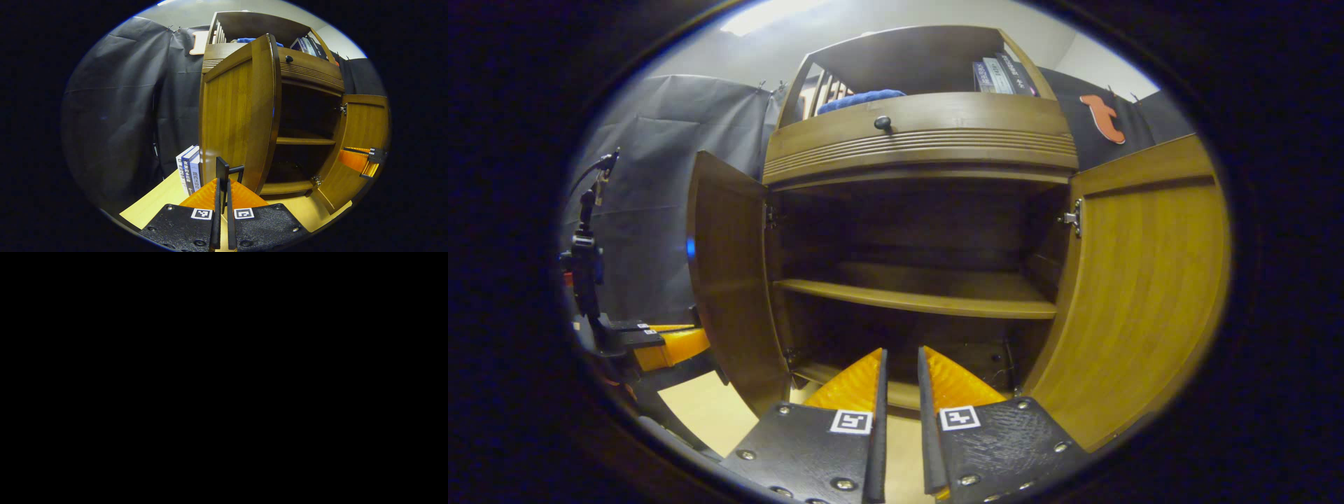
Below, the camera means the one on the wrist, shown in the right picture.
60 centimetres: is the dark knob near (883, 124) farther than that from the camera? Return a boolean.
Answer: false
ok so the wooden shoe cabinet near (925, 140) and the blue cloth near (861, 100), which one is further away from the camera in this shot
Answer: the blue cloth
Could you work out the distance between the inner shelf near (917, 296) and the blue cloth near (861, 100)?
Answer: 42.5 centimetres
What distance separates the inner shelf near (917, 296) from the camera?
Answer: 35.2 centimetres
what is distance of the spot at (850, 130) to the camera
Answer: 30.5 centimetres
